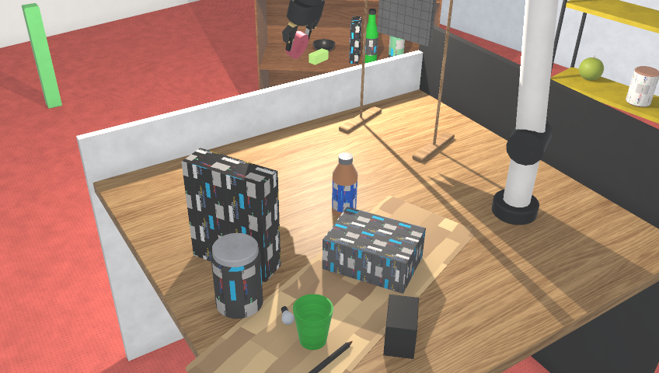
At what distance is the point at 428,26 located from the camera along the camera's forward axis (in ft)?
5.015

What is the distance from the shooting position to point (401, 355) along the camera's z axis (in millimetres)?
1099

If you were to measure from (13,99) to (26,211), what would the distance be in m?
1.014

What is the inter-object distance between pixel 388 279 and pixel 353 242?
96 millimetres

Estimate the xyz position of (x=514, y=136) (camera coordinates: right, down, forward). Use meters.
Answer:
(0.372, -0.101, 1.319)

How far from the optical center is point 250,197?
115.6cm

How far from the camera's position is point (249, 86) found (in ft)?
11.080

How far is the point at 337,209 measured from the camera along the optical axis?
4.664ft

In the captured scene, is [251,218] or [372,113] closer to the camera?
[251,218]

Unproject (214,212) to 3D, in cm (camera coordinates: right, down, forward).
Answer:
(-21.5, 4.9, 122.1)

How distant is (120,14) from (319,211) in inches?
126.95

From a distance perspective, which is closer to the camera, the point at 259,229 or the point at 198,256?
the point at 259,229

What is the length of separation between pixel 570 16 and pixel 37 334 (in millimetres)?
2997

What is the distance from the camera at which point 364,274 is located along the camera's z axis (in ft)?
4.092

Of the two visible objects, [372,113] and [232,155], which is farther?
[372,113]

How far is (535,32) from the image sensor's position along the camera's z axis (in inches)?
47.62

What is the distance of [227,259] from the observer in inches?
43.16
